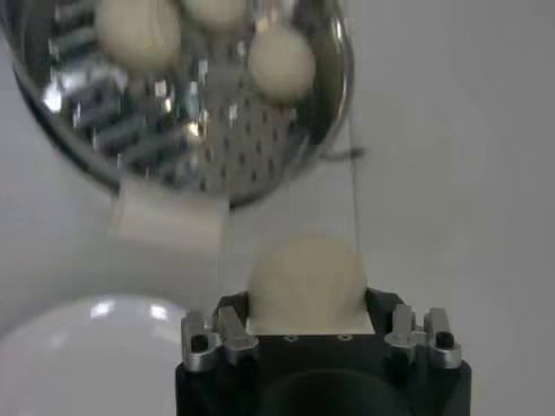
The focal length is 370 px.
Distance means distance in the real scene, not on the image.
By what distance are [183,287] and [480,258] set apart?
0.50 m

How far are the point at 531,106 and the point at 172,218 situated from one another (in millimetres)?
763

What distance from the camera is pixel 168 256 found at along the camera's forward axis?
1.573 feet

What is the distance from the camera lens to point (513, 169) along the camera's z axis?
0.68 meters

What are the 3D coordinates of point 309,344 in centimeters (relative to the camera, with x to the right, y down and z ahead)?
(1.4, 5.8, 15.7)

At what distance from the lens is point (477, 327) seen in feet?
2.00

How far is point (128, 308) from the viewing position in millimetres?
431

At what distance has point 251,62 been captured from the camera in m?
0.41

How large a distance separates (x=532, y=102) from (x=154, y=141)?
74.8 centimetres

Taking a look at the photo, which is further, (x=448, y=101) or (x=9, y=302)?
(x=448, y=101)

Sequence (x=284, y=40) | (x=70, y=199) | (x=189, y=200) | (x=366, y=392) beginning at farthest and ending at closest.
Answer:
(x=70, y=199)
(x=284, y=40)
(x=189, y=200)
(x=366, y=392)

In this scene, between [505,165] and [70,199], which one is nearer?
[70,199]

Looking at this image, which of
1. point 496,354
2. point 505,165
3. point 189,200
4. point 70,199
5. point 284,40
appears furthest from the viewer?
point 505,165

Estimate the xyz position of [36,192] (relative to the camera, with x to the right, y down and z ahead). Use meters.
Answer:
(-0.274, -0.017, 0.432)

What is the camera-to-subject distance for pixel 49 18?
0.34m

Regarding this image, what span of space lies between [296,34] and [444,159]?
14.65 inches

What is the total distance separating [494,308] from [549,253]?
17.6cm

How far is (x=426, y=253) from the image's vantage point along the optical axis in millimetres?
630

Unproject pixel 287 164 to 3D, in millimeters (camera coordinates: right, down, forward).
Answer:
(11, -47, 408)

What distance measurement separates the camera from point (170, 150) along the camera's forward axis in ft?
1.19

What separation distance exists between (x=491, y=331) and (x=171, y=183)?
0.58 metres

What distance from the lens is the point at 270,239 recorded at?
0.54 metres

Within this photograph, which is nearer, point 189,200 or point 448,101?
point 189,200
